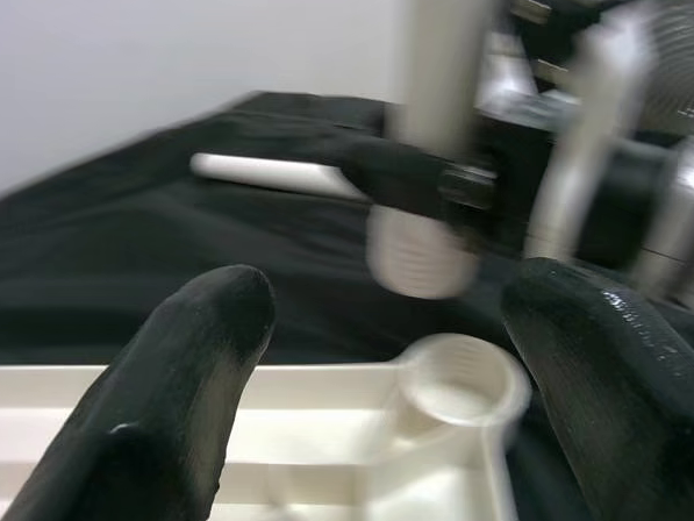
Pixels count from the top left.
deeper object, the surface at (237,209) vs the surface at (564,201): the surface at (237,209)
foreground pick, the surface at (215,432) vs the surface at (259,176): the surface at (215,432)
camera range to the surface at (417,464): 20 centimetres
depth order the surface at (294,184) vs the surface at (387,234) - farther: the surface at (294,184)
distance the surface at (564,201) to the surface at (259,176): 33 centimetres
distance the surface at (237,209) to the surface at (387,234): 23 centimetres
